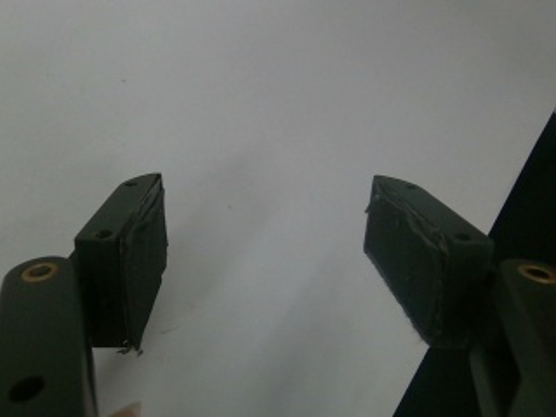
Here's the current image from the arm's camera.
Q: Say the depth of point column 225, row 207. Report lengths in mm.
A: About 147 mm from the camera.
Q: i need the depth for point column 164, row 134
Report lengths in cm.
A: Somewhere near 14.6 cm.
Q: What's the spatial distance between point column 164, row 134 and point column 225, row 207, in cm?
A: My estimate is 3.8 cm.
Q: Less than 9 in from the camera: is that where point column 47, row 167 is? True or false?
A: true
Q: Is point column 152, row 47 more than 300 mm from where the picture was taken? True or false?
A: false
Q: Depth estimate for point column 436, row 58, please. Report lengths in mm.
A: Approximately 221 mm.
